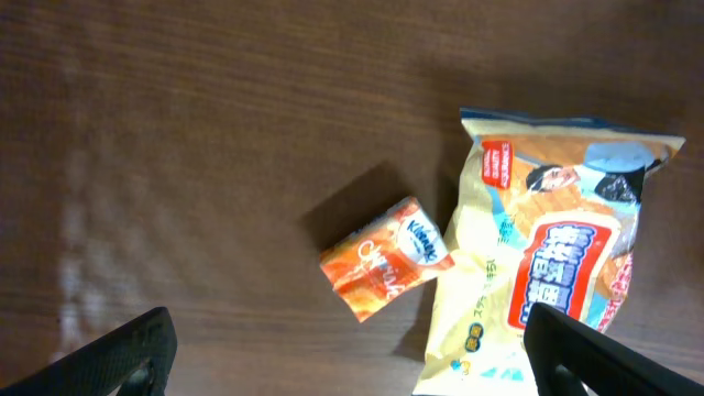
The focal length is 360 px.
### How far from the camera would you say the spot at column 514, row 228 is, in mm?
approximately 220 mm

### How far away does the spot at column 97, row 111 sit from the point where this was shot, in mm?
approximately 229 mm

### From where this photo was taken, how far away is the spot at column 132, row 144, in mm?
approximately 234 mm

